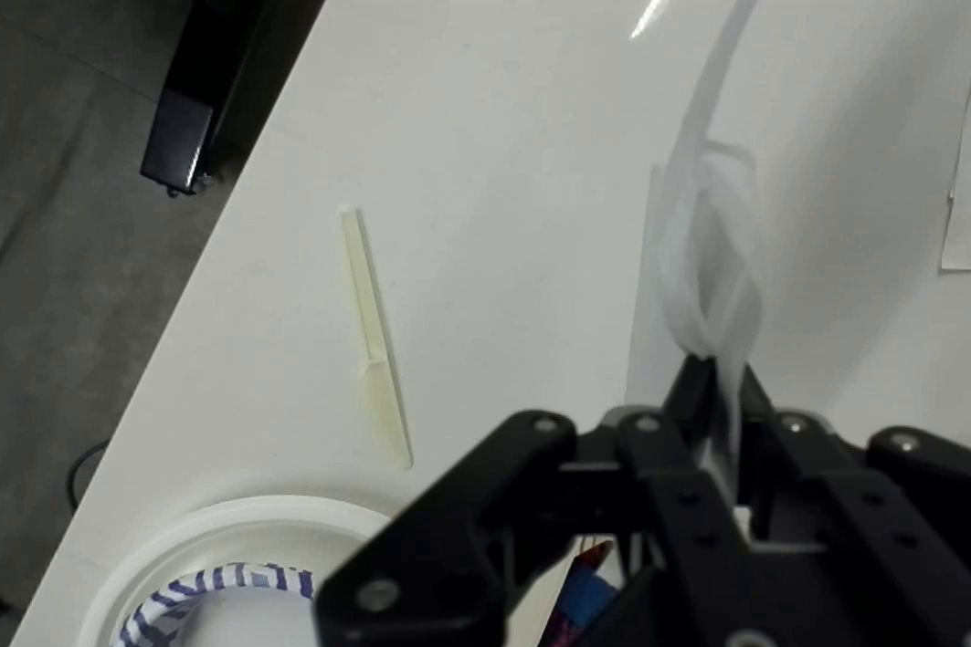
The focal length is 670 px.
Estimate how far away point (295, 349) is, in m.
0.361
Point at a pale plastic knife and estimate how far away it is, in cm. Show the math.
Position in the image: (375, 337)
Edges: (347, 210), (396, 466)
Span in pixels = sqrt((396 - 347)**2 + (466 - 210)**2) = 261 px
Actual span ~ 14.6 cm
Distance from the camera = focal length * actual span / span in pixels = 670 * 14.6 / 261 = 37.5 cm
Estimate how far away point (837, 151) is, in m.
0.370
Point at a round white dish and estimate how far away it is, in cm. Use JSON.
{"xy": [238, 512], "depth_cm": 36.1}
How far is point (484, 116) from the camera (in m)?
0.343
